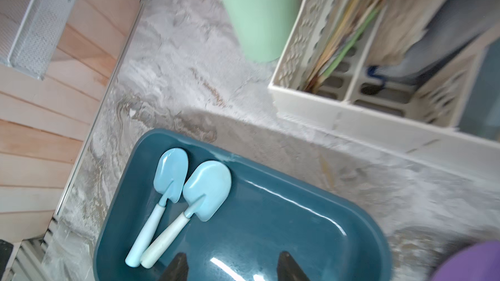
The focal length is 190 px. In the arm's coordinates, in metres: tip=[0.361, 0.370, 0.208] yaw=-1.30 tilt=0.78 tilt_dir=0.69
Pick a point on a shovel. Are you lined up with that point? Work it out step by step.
Shovel: pixel (172, 166)
Spot straight below the gripper: (286, 226)
Error right in the picture ≈ -0.187 m
Error up in the picture ≈ 0.087 m
Picture right, in the arm's axes = (cos(yaw), sin(yaw)) = (cos(-1.30), sin(-1.30)) = (0.267, -0.964)
Picture up, in the arm's axes = (-sin(yaw), cos(yaw)) = (0.964, 0.267)
Move = error right · picture right + error up · picture up = -0.187 · (0.267, -0.964) + 0.087 · (0.964, 0.267) = (0.034, 0.203) m
Target = tip + move = (0.361, 0.370) + (0.034, 0.203) = (0.395, 0.573) m
Distance to move = √(0.034² + 0.203²) = 0.206 m
Lined up (within 0.02 m)? 0.206 ≥ 0.02, so no
